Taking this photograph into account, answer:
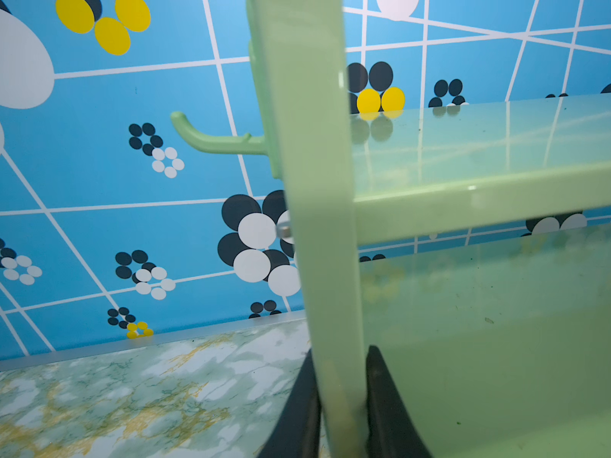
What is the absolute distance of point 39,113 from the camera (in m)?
0.34

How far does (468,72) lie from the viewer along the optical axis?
0.31 meters

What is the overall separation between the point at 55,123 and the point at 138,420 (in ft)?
1.08

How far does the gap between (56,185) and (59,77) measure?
123mm

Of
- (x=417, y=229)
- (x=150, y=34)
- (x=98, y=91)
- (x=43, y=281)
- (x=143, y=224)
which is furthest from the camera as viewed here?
(x=43, y=281)

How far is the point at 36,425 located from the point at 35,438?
16 millimetres

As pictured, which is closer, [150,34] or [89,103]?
[150,34]

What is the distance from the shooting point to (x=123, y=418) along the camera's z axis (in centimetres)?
33.2

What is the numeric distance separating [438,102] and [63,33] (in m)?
0.44

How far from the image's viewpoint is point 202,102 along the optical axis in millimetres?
331

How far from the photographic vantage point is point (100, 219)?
0.39m

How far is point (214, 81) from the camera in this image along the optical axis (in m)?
0.32

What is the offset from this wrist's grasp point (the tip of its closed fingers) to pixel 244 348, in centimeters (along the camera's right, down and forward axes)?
(-9.4, 10.8, 28.6)

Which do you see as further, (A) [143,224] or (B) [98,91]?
(A) [143,224]

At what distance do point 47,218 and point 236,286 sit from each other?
0.818ft

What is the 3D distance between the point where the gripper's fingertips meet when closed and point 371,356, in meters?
0.03

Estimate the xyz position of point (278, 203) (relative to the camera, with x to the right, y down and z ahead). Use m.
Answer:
(-0.035, -0.037, 0.386)

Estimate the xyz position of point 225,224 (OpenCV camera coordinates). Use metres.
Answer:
(-0.113, -0.009, 0.397)

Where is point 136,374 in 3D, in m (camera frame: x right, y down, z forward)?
(-0.213, 0.173, 0.380)

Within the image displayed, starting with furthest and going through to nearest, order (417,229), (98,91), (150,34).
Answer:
(98,91)
(150,34)
(417,229)

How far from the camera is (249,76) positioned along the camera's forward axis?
31.8 cm

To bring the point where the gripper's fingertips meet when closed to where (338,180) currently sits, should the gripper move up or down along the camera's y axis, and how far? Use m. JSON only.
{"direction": "up", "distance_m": 0.054}

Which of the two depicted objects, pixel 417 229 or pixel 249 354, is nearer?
pixel 417 229

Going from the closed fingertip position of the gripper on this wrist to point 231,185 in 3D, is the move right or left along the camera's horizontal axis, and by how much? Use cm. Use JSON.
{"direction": "left", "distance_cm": 11.4}

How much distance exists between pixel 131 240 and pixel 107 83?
190 mm

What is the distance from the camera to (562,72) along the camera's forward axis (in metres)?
0.30

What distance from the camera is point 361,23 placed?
11.47 inches
